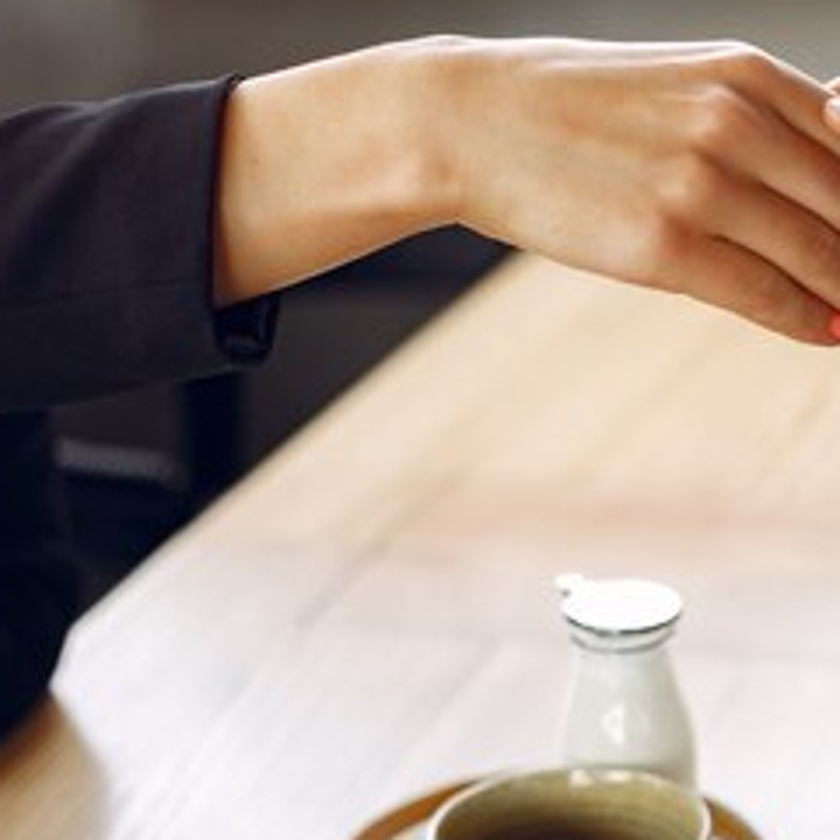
is the camera less than 0.93 metres away from the glass milk bottle at column 624, row 677
Yes or no?
no
distance from the point at column 607, row 99 to the glass milk bottle at column 624, row 677 in metres?
0.21
Compare the depth of the point at column 691, row 264 and the point at column 593, row 456. Which is farther?
point at column 593, row 456
Camera-to-point at column 271, row 190 range in metres?
1.36
Tell me the distance between the camera and the point at column 607, row 99. Use metres.
1.40
how far apart the point at column 271, row 190 and the point at column 593, row 456
Use metres.
0.53
